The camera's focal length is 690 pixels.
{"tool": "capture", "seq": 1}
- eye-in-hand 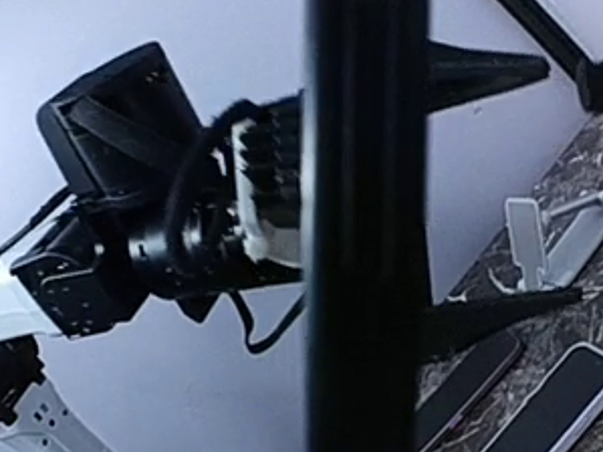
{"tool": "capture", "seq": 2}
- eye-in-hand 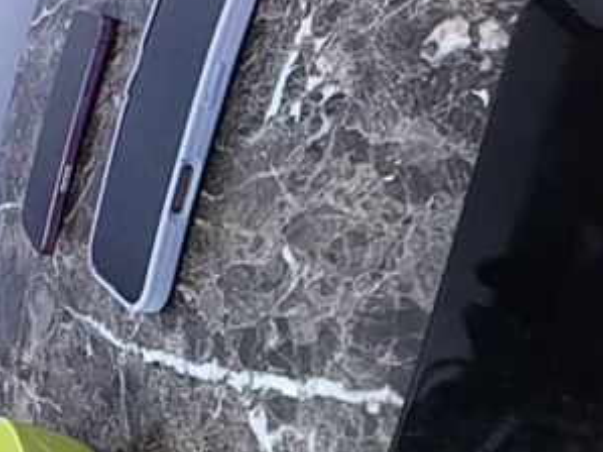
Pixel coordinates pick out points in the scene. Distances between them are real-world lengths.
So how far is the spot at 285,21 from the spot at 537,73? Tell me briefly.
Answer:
My estimate is 11.8 cm.
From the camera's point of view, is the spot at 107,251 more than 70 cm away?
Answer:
no
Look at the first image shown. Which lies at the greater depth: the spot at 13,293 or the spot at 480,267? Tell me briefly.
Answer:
Farther: the spot at 480,267
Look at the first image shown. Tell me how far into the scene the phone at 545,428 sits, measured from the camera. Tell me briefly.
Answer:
47.9 cm.
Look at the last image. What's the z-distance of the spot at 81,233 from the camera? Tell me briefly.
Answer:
Maybe 36.5 cm.
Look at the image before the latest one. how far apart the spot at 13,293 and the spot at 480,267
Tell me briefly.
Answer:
~58.3 cm
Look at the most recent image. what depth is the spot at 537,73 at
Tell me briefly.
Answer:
Somewhere near 14.6 cm.
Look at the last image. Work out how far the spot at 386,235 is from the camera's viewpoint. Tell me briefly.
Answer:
18.4 cm.
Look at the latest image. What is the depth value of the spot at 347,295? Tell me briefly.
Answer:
The depth is 19.3 cm.
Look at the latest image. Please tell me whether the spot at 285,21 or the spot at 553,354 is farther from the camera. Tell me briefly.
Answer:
My answer is the spot at 285,21.
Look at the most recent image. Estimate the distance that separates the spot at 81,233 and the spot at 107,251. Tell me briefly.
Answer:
Best guess: 7.3 cm.
